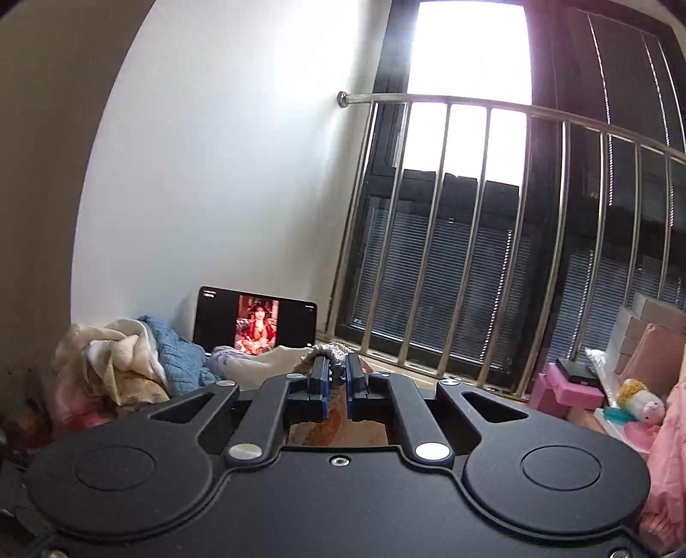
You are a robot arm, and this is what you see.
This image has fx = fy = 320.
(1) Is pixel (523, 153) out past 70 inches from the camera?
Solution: no
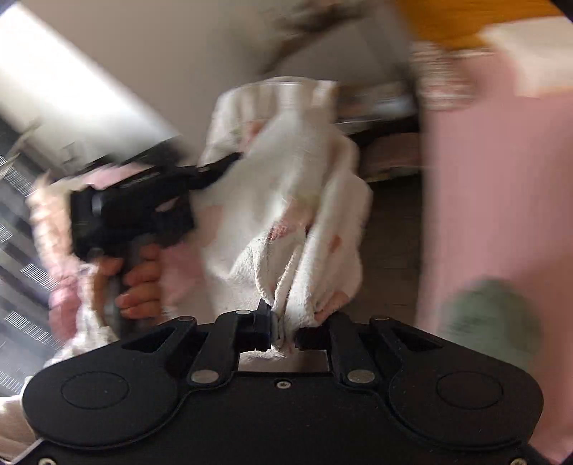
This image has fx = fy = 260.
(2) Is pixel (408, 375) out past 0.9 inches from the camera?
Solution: yes
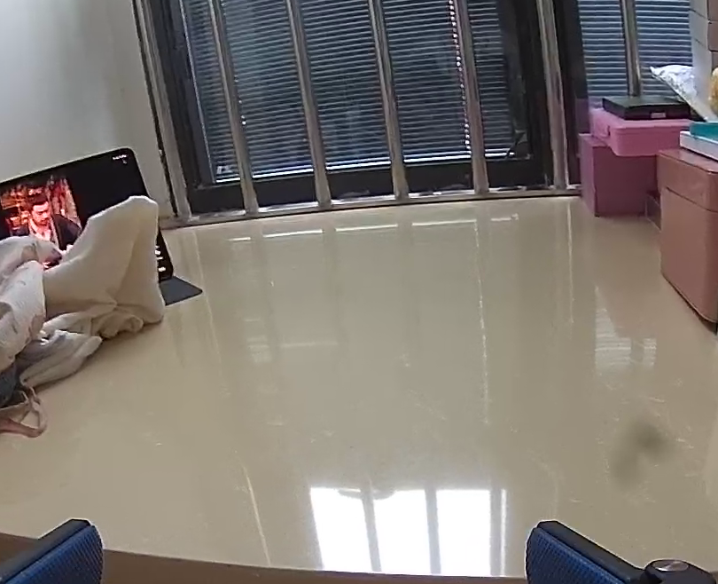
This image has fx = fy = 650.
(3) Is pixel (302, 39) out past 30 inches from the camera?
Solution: yes
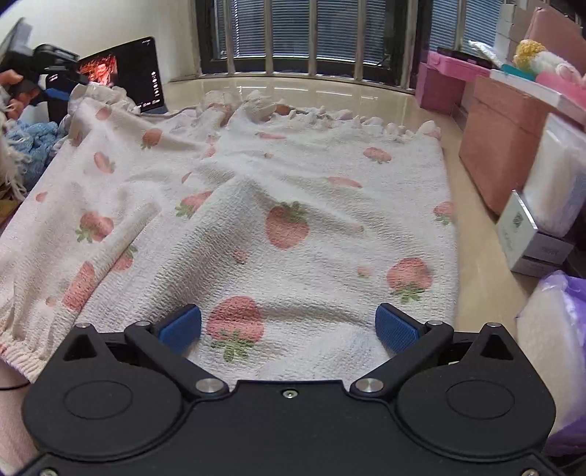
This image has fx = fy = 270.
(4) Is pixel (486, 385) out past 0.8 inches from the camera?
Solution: yes
